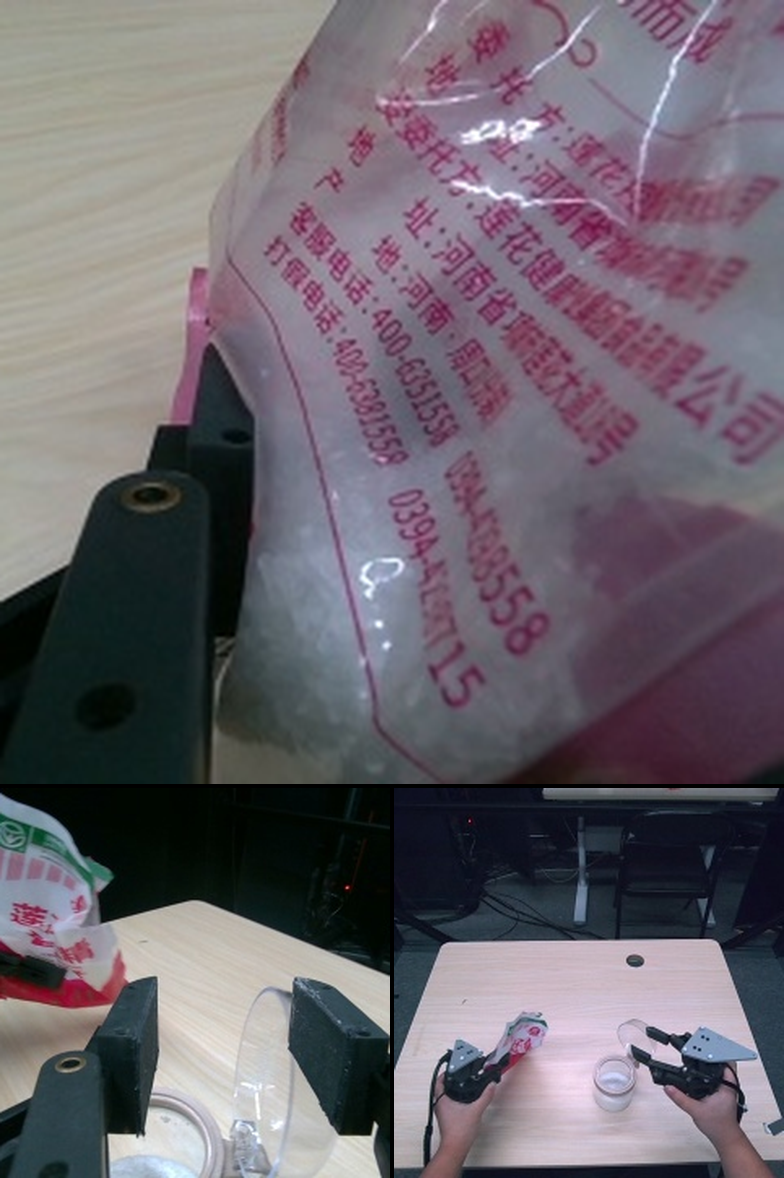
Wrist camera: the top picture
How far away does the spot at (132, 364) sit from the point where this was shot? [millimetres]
around 198 mm

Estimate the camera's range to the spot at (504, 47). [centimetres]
around 9.2 cm

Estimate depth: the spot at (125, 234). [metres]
around 0.236 m

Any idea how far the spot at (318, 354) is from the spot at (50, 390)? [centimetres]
around 12.4 cm

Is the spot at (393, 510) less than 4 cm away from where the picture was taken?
no

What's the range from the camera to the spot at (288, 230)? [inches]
around 4.2 in

